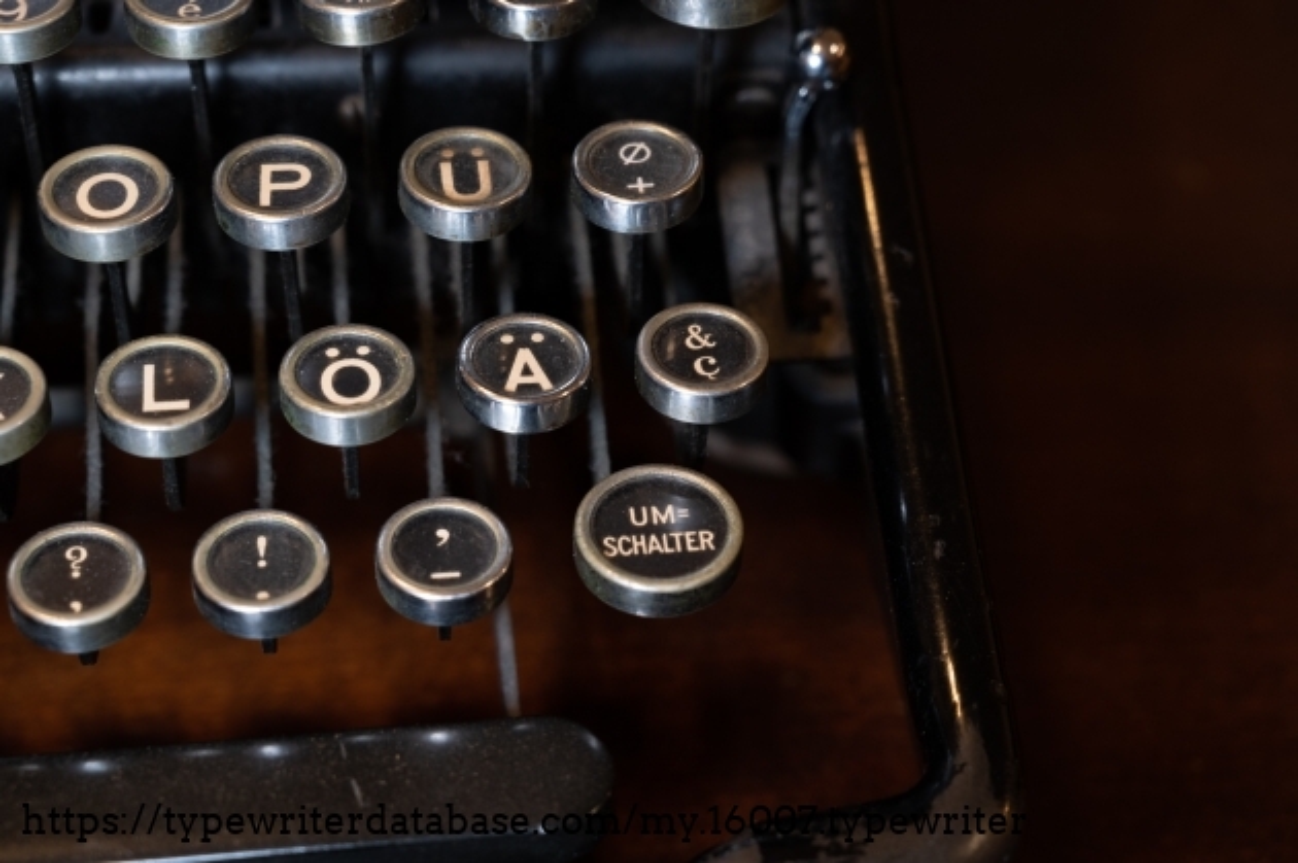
the metal key rim at (643, 585)–the spot at pixel (689, 633) distance (cm): 4.0
the spot at pixel (400, 83)–the spot at pixel (1239, 209) distance (cm): 11.2
the spot at pixel (400, 83) depth (cm): 31.7
the metal key rim at (643, 585) camera distance (cm): 27.6
nearer item, the spot at pixel (1239, 209) vs the spot at pixel (120, 573): spot at pixel (120, 573)
estimated depth of the spot at pixel (689, 633) (cm): 31.5
